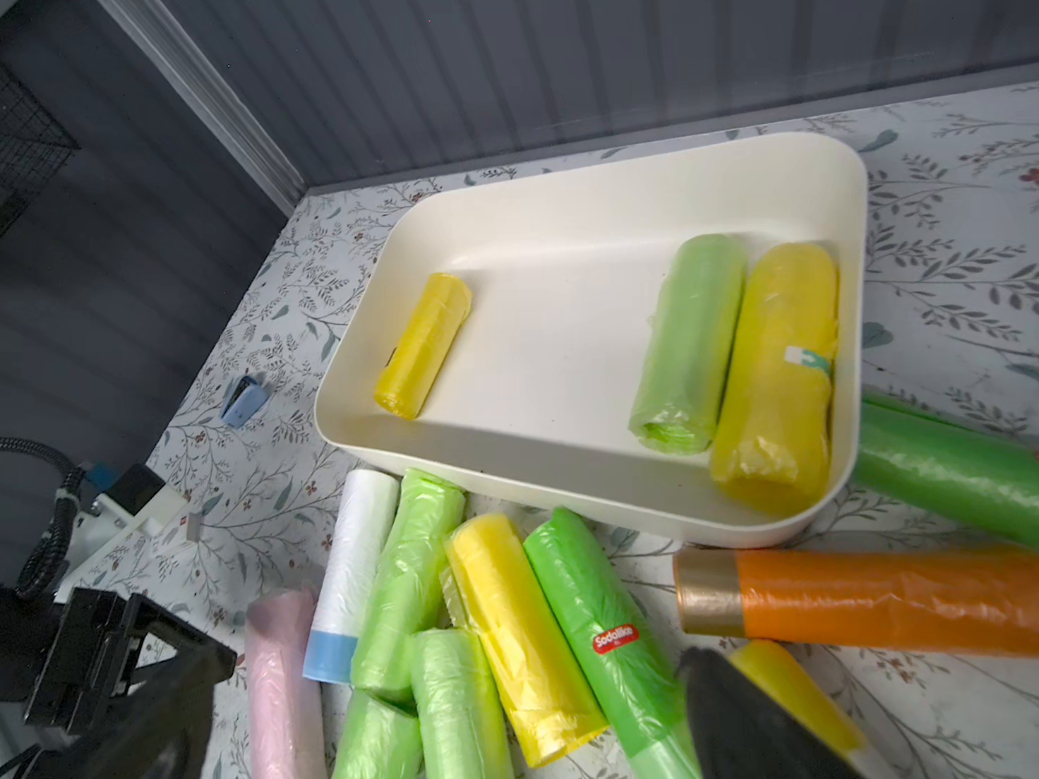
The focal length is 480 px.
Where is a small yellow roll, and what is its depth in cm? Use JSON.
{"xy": [768, 456], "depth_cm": 25.7}
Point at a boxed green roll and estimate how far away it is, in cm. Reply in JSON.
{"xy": [598, 615], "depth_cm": 26.7}
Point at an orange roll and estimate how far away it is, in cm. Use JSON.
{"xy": [989, 600], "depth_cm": 20.0}
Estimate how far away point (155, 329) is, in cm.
68.4
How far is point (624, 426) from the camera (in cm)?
35.1
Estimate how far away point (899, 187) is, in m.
0.341
